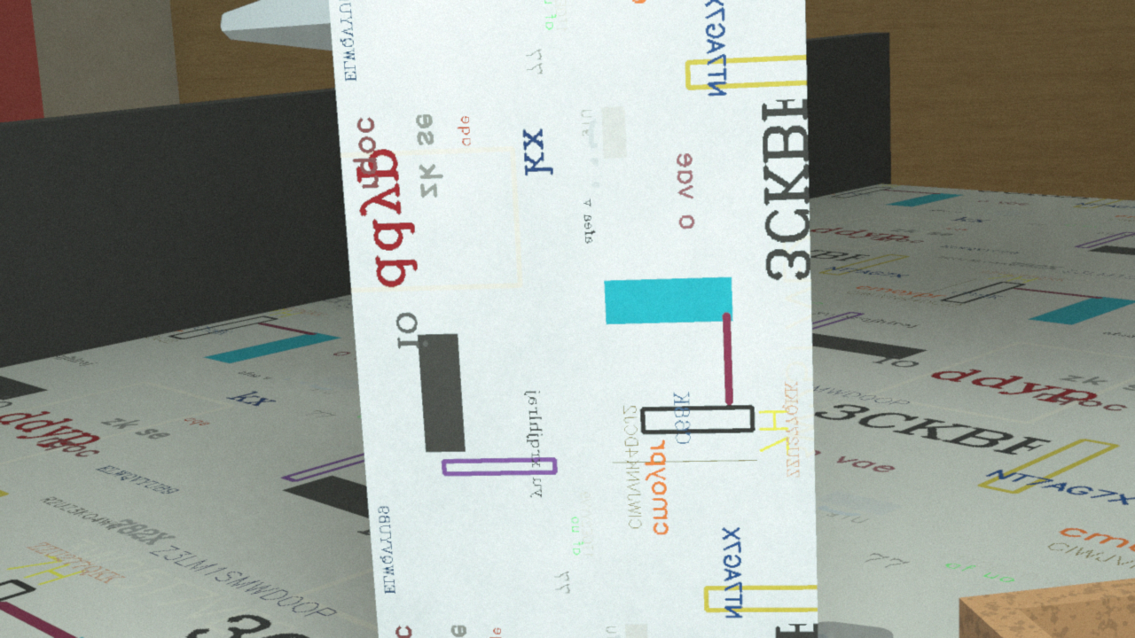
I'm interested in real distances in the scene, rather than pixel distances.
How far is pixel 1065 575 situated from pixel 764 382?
0.206m

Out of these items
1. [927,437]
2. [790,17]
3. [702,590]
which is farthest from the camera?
[927,437]

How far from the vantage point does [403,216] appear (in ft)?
0.864

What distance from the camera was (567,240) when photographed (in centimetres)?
26.1

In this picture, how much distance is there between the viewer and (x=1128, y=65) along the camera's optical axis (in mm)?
3511

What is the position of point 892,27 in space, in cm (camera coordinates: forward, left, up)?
(368.8, -72.0, 64.7)

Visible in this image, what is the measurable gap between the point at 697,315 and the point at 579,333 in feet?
0.062

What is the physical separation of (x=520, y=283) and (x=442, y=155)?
0.93 inches

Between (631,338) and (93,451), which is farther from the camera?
(93,451)

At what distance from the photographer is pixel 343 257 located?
86.8cm

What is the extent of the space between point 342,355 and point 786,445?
48.7 centimetres

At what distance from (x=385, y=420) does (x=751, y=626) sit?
68 millimetres

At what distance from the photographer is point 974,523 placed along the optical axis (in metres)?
0.477

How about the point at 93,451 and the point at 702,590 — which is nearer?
the point at 702,590

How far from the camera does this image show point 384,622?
278 millimetres

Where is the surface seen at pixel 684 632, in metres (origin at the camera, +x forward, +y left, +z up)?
(0.273, -0.019, -0.051)

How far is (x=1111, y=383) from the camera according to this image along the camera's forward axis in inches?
24.44

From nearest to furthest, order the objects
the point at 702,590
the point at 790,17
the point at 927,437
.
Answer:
the point at 790,17 → the point at 702,590 → the point at 927,437

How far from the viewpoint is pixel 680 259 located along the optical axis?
0.852 feet

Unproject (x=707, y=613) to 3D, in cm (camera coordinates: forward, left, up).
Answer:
(27.2, -2.3, -4.8)

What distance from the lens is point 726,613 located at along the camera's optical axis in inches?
10.67

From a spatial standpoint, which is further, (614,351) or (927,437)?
(927,437)
